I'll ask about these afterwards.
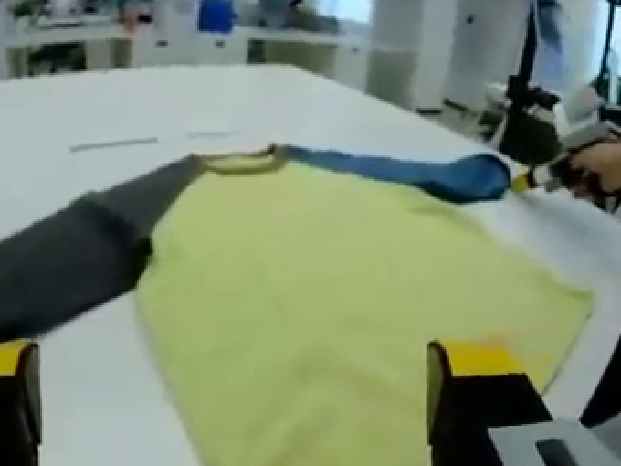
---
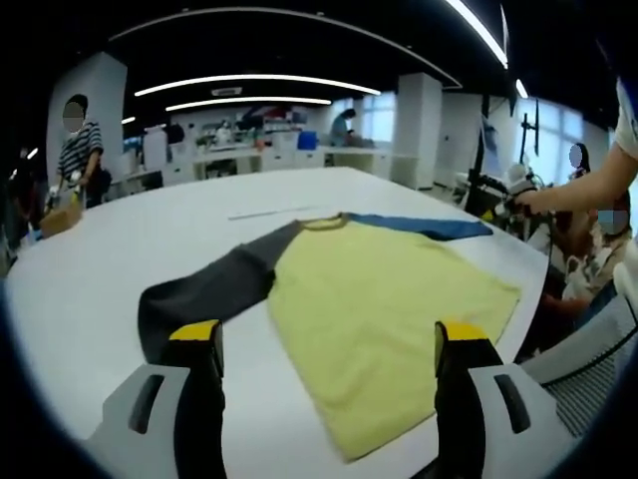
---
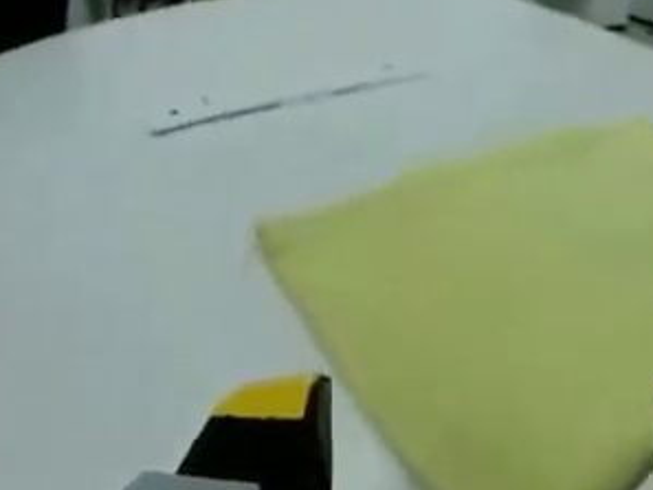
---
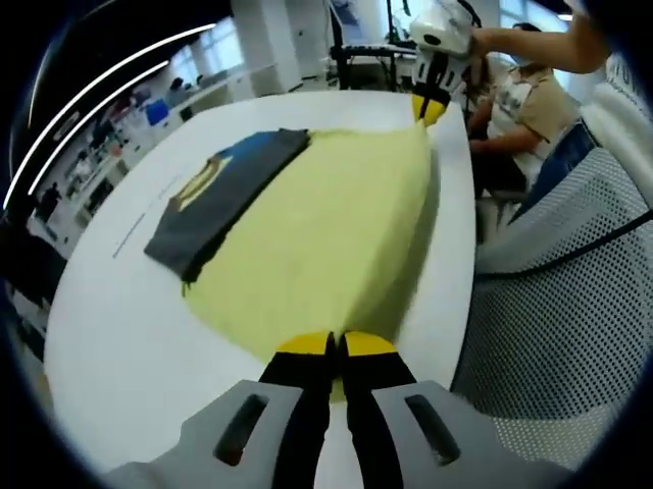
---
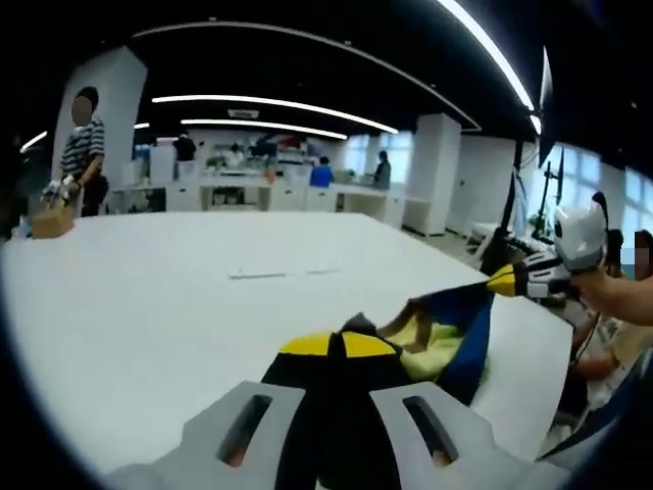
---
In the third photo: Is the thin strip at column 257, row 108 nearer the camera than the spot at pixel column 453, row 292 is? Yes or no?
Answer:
No
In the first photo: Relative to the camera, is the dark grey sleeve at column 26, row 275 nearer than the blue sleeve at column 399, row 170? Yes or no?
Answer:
Yes
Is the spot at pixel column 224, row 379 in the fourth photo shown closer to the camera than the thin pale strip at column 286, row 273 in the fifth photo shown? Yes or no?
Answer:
Yes
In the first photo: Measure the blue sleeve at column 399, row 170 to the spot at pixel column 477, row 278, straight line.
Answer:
Approx. 22.5 centimetres
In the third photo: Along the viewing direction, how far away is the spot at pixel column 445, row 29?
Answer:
Approx. 59.8 centimetres
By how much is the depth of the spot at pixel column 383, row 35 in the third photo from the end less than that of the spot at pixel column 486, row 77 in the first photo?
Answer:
341.1 centimetres
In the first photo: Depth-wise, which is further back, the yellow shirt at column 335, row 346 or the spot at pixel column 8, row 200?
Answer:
The spot at pixel column 8, row 200
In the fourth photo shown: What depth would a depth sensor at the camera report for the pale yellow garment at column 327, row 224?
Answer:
Approx. 22.4 centimetres
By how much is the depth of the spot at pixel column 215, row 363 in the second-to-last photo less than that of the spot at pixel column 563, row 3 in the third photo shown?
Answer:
323.1 centimetres
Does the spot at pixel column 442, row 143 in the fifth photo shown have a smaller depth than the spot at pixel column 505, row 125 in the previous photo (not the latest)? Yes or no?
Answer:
No
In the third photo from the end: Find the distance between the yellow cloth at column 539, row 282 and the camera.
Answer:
Approx. 21.8 centimetres
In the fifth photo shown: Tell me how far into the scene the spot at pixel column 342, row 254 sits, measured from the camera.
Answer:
Approx. 63.4 centimetres
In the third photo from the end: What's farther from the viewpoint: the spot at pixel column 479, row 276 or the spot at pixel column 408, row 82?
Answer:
The spot at pixel column 408, row 82
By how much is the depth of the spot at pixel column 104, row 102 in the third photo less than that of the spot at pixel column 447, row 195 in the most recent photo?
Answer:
344.8 centimetres
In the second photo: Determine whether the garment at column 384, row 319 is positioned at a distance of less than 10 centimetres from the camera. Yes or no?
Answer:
No
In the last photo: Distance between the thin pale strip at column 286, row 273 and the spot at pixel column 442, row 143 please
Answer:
Approx. 416.7 centimetres
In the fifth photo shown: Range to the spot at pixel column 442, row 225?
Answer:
Approx. 409.3 centimetres
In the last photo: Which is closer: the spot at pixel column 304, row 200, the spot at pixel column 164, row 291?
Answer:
The spot at pixel column 164, row 291
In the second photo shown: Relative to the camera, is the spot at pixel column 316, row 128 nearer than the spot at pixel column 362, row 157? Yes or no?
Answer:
No
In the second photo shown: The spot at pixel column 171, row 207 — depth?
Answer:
Approx. 59.6 centimetres
